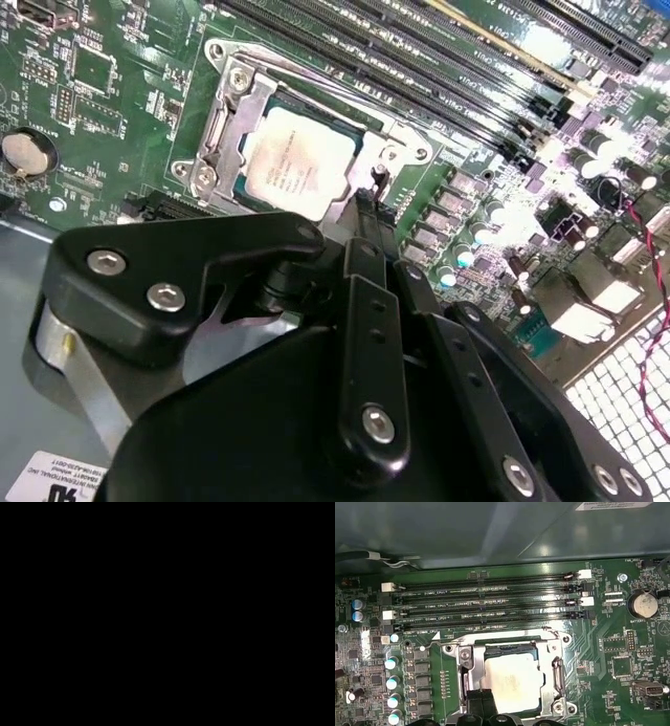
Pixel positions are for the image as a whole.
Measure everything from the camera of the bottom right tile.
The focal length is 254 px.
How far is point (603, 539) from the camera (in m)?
0.15
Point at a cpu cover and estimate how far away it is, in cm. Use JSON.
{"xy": [557, 670], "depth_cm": 19.7}
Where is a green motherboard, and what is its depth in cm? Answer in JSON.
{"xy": [619, 657], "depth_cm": 20.5}
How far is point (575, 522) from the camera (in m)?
0.12
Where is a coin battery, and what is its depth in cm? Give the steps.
Pixel: (645, 602)
Opposite edges: (628, 604), (658, 604)
Apparent span = 658 - 628 = 30 px
True span ≈ 2.4 cm
Depth = focal length · true span / apparent span = 254 · 2.4 / 30 = 20.3 cm
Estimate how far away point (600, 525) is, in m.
0.13
